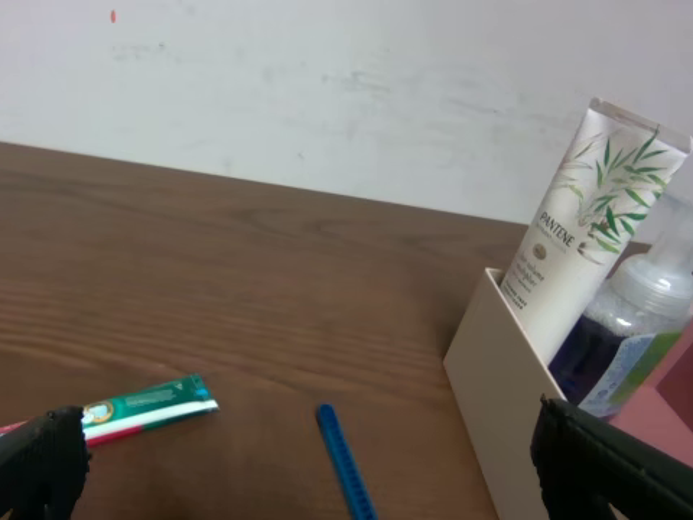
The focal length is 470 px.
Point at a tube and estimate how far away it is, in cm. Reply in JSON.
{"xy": [625, 153], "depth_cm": 23.5}
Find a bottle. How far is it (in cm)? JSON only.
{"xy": [622, 337], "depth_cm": 28.0}
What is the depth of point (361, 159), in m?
0.593
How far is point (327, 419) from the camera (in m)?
0.299
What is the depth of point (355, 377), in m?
0.342
